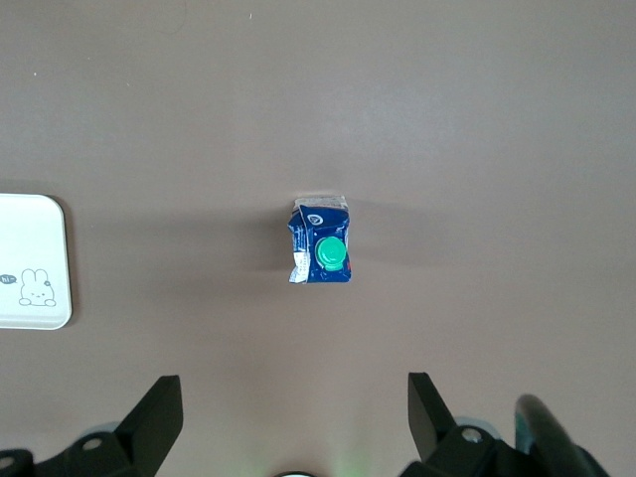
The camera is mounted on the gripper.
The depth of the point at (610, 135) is 56.9 centimetres.
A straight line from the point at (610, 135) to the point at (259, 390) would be 68.2 centimetres long.
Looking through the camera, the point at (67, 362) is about 64.7 centimetres away.
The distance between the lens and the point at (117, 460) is 9.7 centimetres.
